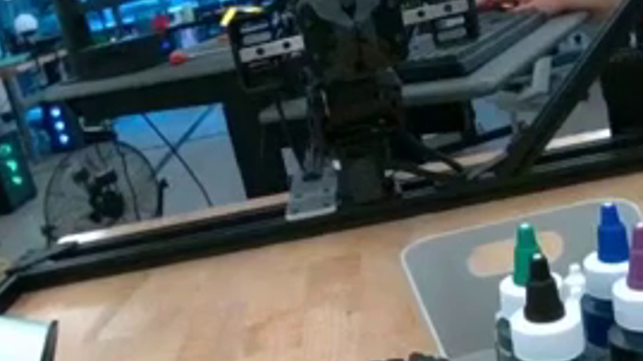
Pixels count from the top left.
[request] Find the distance between pixel (299, 216) and the camera.
[reply] 30.2 inches
[request] Pixel (37, 347) and pixel (135, 190): which one is nearer to the camera?
[reply] Pixel (37, 347)
[request] Work out how far pixel (500, 113) is from the camera's viewpoint.
[reply] 39.9 inches
[request] Pick the farther one: pixel (49, 204) or pixel (541, 297).
[reply] Pixel (49, 204)
[request] What's the distance to pixel (1, 32) from the camera position?
[reply] 197.5 inches
[request] Straight-line distance, pixel (1, 32) to pixel (500, 113)?
[reply] 184.2 inches
[request] Quick check: how far is pixel (49, 204) from pixel (541, 297)?
[reply] 134.5 inches
